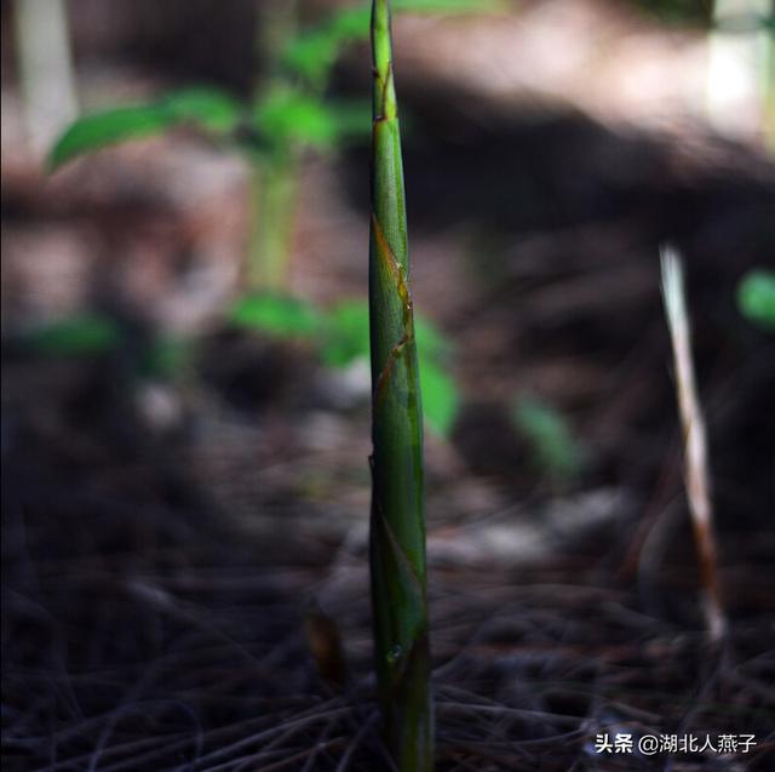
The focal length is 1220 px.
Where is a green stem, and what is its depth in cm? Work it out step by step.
Pixel: (271, 223)
Edges: (265, 290), (277, 158)
Apparent size = sqrt((277 - 265)**2 + (290 - 158)**2) = 133 px
Actual size ~ 6.5 cm
Depth = focal length * actual size / apparent size = 1220 * 6.5 / 133 = 59.6 cm
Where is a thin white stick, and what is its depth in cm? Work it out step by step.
Pixel: (693, 438)
Edges: (667, 245), (718, 638)
Apparent size = sqrt((718 - 667)**2 + (638 - 245)**2) = 396 px
Actual size ~ 13.6 cm
Depth = focal length * actual size / apparent size = 1220 * 13.6 / 396 = 41.9 cm
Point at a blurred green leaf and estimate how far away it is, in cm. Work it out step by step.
Pixel: (148, 123)
Edges: (53, 147), (235, 101)
Apparent size = sqrt((235 - 53)**2 + (147 - 101)**2) = 188 px
Actual size ~ 7.3 cm
Depth = focal length * actual size / apparent size = 1220 * 7.3 / 188 = 47.4 cm
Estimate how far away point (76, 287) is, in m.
0.708
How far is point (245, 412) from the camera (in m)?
0.593
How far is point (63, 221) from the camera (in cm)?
78.6
